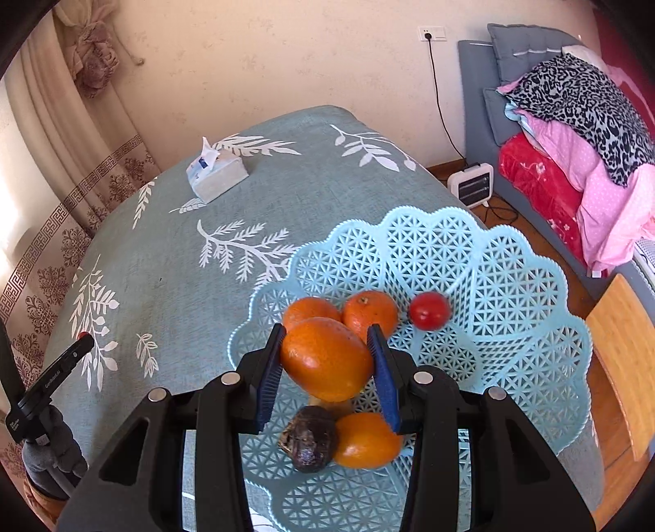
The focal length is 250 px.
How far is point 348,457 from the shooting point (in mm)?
105

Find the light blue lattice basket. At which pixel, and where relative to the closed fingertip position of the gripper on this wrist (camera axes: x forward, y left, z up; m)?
[512, 327], offset (-0.001, -0.121, -0.002)

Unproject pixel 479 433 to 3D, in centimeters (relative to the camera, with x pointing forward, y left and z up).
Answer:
(5.5, -4.8, -5.1)

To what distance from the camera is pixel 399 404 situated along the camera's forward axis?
0.067m

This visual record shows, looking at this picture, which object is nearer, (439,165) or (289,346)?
(289,346)

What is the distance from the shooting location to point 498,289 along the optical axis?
0.465ft

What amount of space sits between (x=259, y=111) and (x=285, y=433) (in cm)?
126.4

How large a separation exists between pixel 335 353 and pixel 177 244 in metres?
0.345

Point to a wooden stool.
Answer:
[626,360]

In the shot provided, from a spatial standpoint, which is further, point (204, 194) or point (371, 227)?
point (204, 194)

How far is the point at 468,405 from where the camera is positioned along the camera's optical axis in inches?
2.48

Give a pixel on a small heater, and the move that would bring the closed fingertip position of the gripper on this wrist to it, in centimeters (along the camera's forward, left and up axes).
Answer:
[471, 184], offset (96.5, -75.7, 47.2)

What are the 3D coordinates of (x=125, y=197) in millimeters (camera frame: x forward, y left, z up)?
(730, 785, 281)

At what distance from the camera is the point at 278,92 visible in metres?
0.962

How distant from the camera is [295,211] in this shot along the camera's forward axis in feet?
1.002

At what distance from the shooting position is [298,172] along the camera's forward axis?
363 mm

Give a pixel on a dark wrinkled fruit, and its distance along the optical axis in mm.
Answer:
[309,438], 104 mm

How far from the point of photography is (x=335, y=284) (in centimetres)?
19.5

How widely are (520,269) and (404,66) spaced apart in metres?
1.371

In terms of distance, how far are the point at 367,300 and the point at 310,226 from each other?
142 millimetres

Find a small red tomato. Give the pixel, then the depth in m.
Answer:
(429, 311), 0.156 m

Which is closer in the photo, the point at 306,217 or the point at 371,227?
the point at 371,227
